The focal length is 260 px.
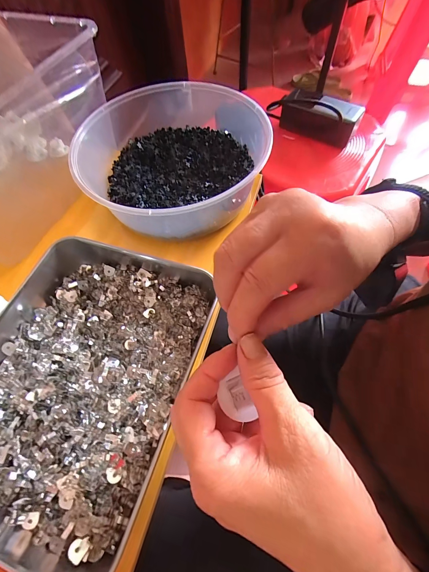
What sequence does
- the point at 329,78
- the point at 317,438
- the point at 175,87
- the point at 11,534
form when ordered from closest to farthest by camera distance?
the point at 317,438 < the point at 11,534 < the point at 175,87 < the point at 329,78

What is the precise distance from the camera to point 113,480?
215mm

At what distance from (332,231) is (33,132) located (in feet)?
1.72

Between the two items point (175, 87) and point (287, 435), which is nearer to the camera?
point (287, 435)

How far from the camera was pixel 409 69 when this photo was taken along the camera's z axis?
102.9 cm

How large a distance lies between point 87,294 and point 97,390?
0.362 feet

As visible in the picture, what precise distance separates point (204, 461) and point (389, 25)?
1.78 metres

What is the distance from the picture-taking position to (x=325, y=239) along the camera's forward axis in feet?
0.40

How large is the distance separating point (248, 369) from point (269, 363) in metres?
0.01

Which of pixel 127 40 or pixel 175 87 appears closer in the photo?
pixel 175 87

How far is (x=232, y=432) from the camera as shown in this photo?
0.16 m

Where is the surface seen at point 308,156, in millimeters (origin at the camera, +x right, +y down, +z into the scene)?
(169, -231, 472)

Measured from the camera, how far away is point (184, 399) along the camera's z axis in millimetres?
140

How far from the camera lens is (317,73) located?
131.4 cm

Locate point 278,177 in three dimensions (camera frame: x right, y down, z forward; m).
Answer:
(0.107, -0.182, 0.441)

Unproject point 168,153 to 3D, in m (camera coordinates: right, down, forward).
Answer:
(-0.070, -0.200, 0.397)

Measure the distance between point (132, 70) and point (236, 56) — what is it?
57.9cm

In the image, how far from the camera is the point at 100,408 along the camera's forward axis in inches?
9.67

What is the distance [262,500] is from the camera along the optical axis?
0.11 m

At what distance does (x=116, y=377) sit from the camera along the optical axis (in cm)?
25.6

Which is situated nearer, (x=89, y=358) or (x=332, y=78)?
(x=89, y=358)

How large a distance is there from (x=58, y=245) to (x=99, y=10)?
1141 mm

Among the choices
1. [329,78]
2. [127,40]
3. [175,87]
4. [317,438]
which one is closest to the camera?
[317,438]
